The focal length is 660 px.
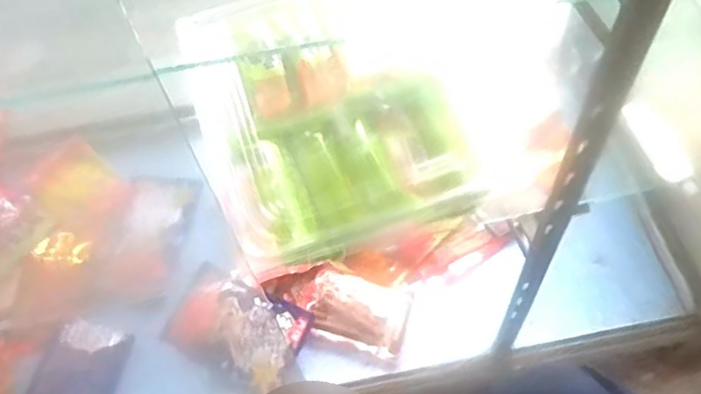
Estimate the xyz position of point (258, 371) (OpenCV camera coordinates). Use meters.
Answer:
(-0.117, 0.220, 0.844)

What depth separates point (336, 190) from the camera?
1.936 feet

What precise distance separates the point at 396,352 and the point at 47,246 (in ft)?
1.74

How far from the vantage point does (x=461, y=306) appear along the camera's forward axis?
88.7cm

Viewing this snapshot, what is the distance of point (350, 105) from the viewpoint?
23.76 inches

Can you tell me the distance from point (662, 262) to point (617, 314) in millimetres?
99

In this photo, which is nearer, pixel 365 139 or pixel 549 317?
pixel 365 139

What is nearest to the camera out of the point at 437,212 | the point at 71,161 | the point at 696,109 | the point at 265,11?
the point at 437,212

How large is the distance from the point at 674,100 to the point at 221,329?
62.5 cm

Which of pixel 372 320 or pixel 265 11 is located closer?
pixel 265 11

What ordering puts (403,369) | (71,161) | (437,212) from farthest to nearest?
(71,161), (403,369), (437,212)

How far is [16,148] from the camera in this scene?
3.232 feet

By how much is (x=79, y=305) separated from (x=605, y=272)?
0.73m

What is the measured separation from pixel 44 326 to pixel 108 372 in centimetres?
12.6

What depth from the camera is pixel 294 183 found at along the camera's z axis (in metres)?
0.59

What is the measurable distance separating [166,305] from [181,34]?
41.6 cm

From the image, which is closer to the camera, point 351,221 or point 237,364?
point 351,221

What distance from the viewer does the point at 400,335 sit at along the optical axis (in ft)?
2.84

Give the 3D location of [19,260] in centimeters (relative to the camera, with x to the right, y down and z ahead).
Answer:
(-48.8, 9.3, 97.7)

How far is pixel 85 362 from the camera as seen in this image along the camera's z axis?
0.88 meters

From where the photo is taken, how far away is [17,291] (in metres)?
0.94

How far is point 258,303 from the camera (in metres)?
0.88

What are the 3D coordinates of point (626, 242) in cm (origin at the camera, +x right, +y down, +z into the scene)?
(38.1, 6.1, 90.7)
